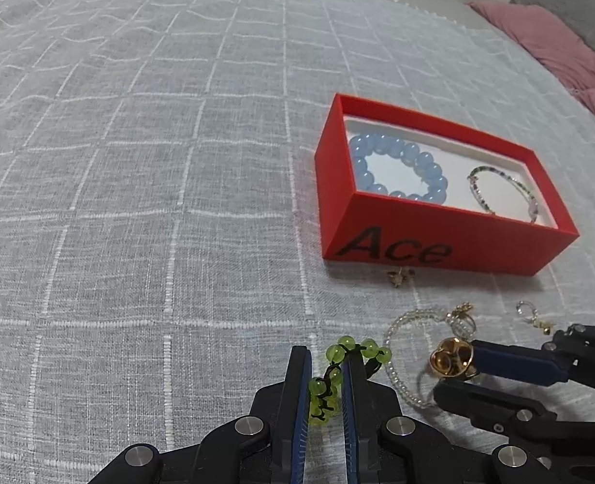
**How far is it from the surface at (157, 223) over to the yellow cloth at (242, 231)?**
I can't spot any yellow cloth.

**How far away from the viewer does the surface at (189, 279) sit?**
Its depth is about 18.5 cm.

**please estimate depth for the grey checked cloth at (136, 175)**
Maybe 22.3 cm.

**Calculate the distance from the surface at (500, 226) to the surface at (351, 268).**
It's about 9.5 cm.

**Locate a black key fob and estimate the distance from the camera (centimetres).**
I can't see the black key fob here.

